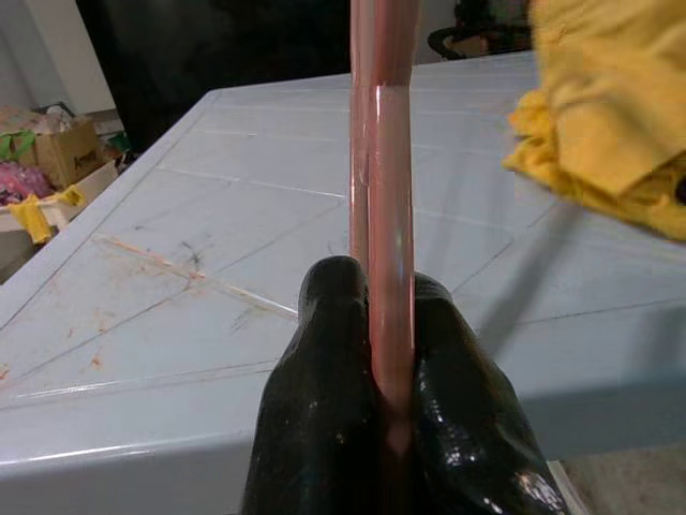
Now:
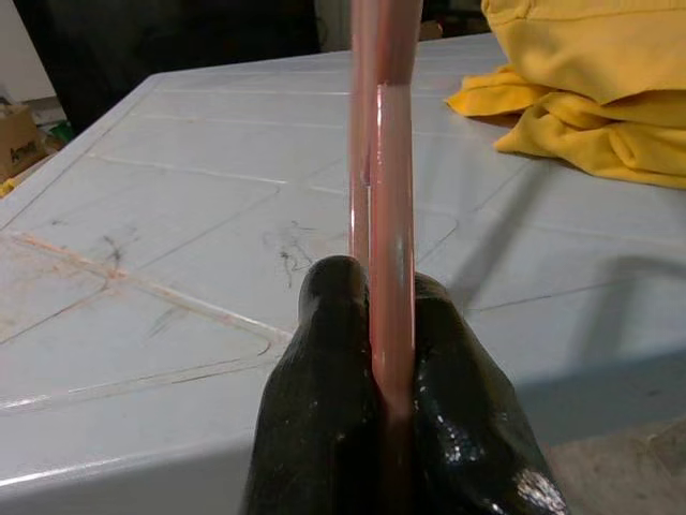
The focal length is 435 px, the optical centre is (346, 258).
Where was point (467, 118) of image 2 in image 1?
[517, 137]
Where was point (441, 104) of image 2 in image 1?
[490, 123]
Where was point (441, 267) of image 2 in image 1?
[495, 279]
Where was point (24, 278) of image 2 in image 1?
[116, 276]
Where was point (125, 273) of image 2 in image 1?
[205, 275]
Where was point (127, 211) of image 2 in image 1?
[200, 220]
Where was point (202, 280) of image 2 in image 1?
[274, 284]
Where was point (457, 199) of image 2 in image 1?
[509, 215]
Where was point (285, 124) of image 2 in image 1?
[340, 141]
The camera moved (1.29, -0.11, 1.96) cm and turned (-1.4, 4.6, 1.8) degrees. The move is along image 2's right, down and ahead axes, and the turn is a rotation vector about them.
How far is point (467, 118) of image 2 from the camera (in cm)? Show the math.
Match in image 1: (517, 137)
Lens distortion: small
Without the rotation = (517, 137) rotated by (1.4, -4.6, -1.8) degrees = (475, 124)
Disparity in x = 475 - 467 = 8 px, too small to triangulate
Estimated depth ≈ 35.6 cm
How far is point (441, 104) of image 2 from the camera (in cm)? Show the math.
Match in image 1: (490, 123)
Lens distortion: small
Without the rotation = (490, 123) rotated by (1.4, -4.6, -1.8) degrees = (449, 111)
Disparity in x = 449 - 441 = 8 px, too small to triangulate
Estimated depth ≈ 40.0 cm
